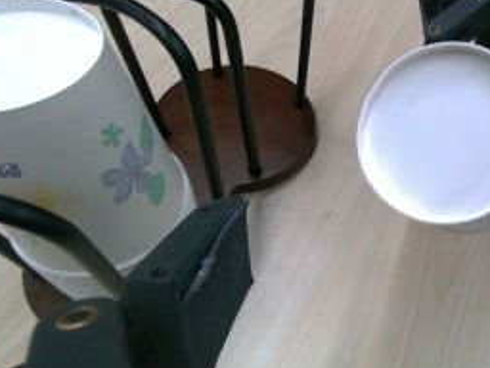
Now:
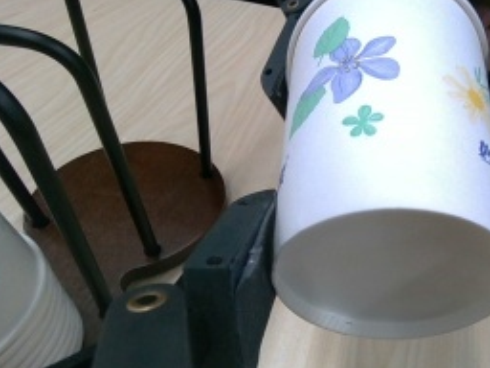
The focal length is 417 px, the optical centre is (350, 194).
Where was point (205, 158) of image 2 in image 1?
[301, 89]
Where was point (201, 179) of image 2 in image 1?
[295, 108]
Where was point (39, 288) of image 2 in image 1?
[186, 198]
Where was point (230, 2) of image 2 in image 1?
out of view
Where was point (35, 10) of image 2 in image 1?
out of view
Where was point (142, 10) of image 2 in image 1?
out of view
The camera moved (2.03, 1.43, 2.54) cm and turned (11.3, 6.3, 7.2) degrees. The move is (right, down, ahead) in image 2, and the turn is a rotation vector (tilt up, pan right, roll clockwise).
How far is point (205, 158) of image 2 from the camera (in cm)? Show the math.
Match in image 1: (301, 89)
Lens distortion: small
Without the rotation = (301, 89) rotated by (-11.3, -6.3, -7.2) degrees = (248, 182)
Shift in x = 248 - 205 = 43 px
Pixels from centre = 248 - 350 = -102 px
Depth = (focal length · move right - pixels from centre · move ahead) / shift = (417 · 2.03 - (-102) · 2.54) / 43 = (846.51 - (-259.08)) / 43 = 1105.59 / 43 = 25.7 cm
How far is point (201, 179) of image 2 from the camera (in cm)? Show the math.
Match in image 1: (295, 108)
Lens distortion: small
Without the rotation = (295, 108) rotated by (-11.3, -6.3, -7.2) degrees = (244, 201)
Shift in x = 244 - 201 = 43 px
Pixels from centre = 244 - 350 = -106 px
Depth = (focal length · move right - pixels from centre · move ahead) / shift = (417 · 2.03 - (-106) · 2.54) / 43 = (846.51 - (-269.24)) / 43 = 1115.75 / 43 = 25.9 cm
